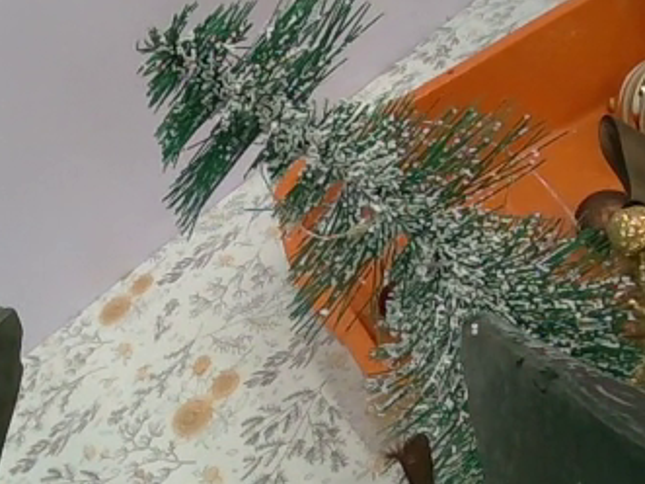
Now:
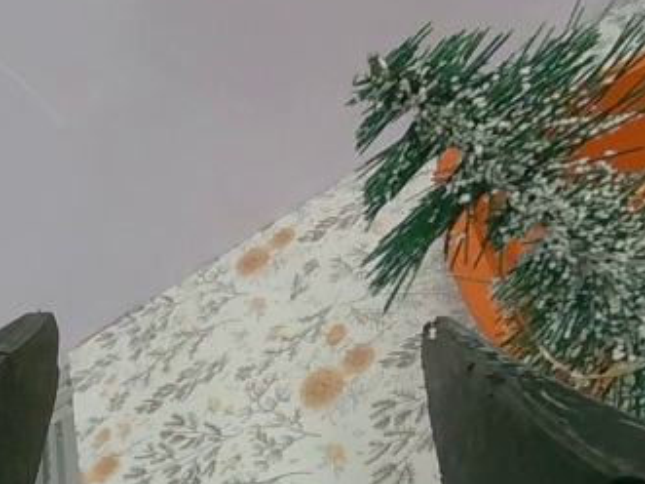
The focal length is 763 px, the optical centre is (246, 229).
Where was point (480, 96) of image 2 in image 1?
[239, 47]
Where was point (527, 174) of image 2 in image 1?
[288, 105]
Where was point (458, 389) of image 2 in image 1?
on the gripper
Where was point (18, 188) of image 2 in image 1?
out of view
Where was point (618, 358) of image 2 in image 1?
moved
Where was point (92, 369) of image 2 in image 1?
out of view
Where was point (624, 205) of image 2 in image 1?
moved
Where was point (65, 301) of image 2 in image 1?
out of view
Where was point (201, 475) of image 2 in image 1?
out of view
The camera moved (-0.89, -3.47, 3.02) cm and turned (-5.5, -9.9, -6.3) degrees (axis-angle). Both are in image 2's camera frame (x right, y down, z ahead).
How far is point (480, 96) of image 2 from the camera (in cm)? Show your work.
Match in image 1: (239, 47)
Lens distortion: small
With the camera's turn undone = (239, 47) rotated by (5.5, 9.9, 6.3) degrees = (399, -28)
Shift in y = -28 − 96 = -124 px
Pixels from centre = -28 − 229 = -257 px
Depth = (focal length × move down − pixels from centre × move ahead) ÷ shift = (763 × (-3.47) − (-257) × 3.02) ÷ (-124) = (-2647.61 − (-776.14)) ÷ (-124) = -1871.47 ÷ (-124) = 15.1 cm
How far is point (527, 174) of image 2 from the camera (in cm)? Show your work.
Match in image 1: (288, 105)
Lens distortion: small
With the camera's turn undone = (288, 105) rotated by (5.5, 9.9, 6.3) degrees = (443, 37)
Shift in y = 37 − 174 = -137 px
Pixels from centre = 37 − 229 = -192 px
Depth = (focal length × move down − pixels from centre × move ahead) ÷ shift = (763 × (-3.47) − (-192) × 3.02) ÷ (-137) = (-2647.61 − (-579.84)) ÷ (-137) = -2067.77 ÷ (-137) = 15.1 cm
